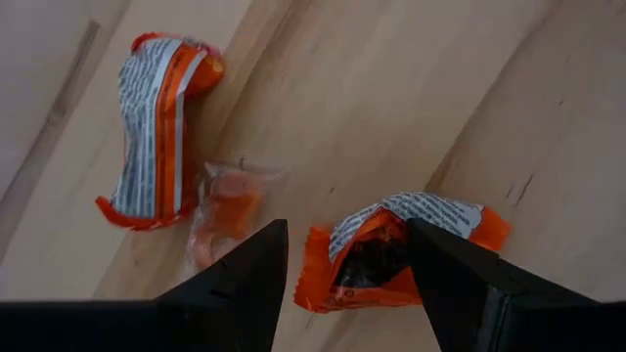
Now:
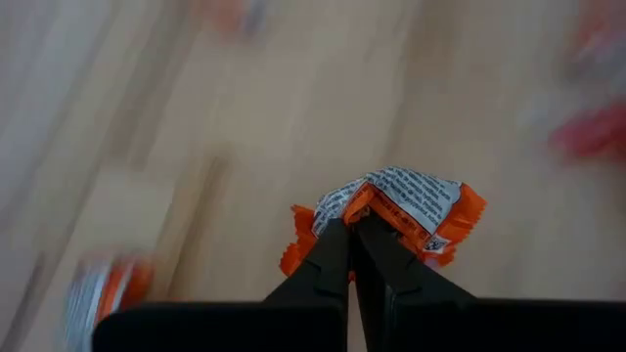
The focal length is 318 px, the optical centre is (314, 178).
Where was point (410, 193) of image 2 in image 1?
moved
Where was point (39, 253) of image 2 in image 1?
[91, 15]
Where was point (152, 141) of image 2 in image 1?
out of view
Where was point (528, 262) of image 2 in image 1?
out of view
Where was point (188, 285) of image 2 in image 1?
[263, 94]
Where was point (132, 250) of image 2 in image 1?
[202, 37]
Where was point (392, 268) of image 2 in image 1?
on the gripper
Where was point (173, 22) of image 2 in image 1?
out of view
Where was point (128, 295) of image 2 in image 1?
[196, 82]
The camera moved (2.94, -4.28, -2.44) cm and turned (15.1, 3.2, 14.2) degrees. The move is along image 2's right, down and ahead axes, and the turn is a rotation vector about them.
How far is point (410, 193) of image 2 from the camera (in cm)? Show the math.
Match in image 1: it moved, so can't triangulate
Depth by eye ≈ 11.0 cm
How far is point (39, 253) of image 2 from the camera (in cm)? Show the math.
Match in image 1: (91, 15)
Lens distortion: small
Corrected for the turn = (91, 15) rotated by (-15.1, -3.2, -14.2) degrees = (58, 163)
Parallax in y = 163 − 253 = -90 px
Pixels from centre = 163 − 178 = -15 px
Depth = (focal length × move down − pixels from centre × move ahead) / parallax = (318 × (-4.28) − (-15) × (-2.44)) / (-90) = (-1361.04 − 36.6) / (-90) = -1397.64 / (-90) = 15.5 cm
